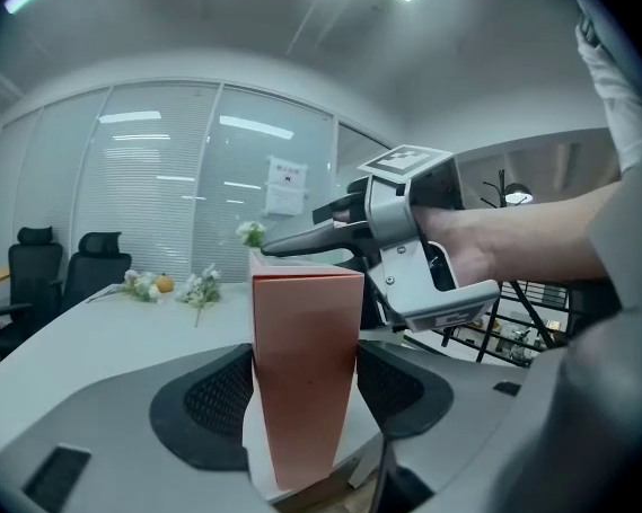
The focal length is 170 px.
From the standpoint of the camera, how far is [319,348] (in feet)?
0.254

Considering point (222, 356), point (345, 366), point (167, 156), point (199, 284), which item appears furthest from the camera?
point (167, 156)

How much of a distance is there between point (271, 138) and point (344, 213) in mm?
1526

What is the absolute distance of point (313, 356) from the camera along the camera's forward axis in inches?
3.02

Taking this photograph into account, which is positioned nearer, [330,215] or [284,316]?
[284,316]

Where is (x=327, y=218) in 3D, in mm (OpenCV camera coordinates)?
(6, -30, 134)

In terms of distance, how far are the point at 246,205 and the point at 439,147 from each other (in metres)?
2.182

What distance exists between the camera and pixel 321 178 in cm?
149.4

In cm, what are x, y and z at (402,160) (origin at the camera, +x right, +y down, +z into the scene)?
(6.8, -7.9, 12.6)

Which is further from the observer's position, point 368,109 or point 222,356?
point 368,109

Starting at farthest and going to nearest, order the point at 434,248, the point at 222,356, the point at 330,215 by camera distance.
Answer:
the point at 330,215
the point at 434,248
the point at 222,356

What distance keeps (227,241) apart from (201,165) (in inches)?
24.63

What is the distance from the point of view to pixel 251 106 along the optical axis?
112.1 centimetres

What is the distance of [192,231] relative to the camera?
3.362 ft

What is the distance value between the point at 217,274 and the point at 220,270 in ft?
2.014

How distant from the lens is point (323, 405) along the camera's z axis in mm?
82

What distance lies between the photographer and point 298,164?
1.378m

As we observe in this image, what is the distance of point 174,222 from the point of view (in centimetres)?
95.3

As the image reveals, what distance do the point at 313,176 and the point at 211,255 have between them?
1083 millimetres

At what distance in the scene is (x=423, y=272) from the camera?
94 millimetres

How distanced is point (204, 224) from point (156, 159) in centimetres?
65.7

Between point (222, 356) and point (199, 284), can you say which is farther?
point (199, 284)

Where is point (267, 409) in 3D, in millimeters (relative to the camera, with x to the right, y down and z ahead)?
(-28, 86, 72)
